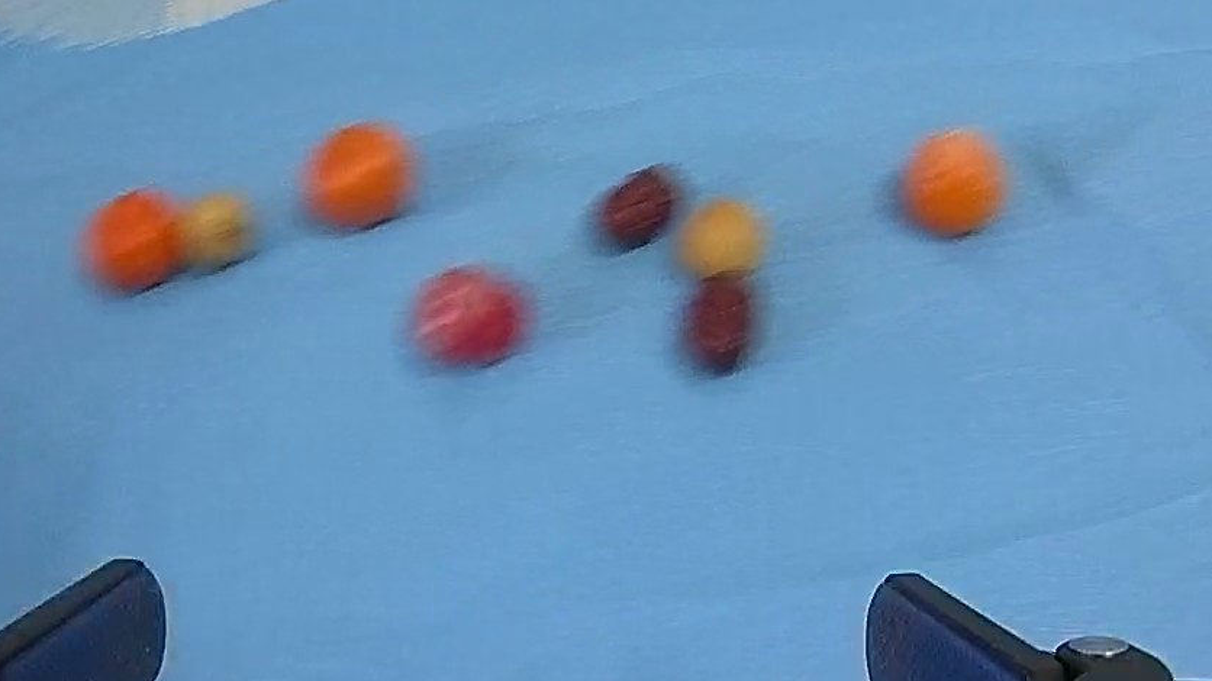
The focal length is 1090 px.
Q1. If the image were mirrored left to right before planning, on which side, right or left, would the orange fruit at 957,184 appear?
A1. left

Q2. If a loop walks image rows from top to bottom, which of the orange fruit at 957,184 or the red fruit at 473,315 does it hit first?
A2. the orange fruit

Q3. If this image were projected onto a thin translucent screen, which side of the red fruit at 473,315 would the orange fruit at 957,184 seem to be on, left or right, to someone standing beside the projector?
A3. right

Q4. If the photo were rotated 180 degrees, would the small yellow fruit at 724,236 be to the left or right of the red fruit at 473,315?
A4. left

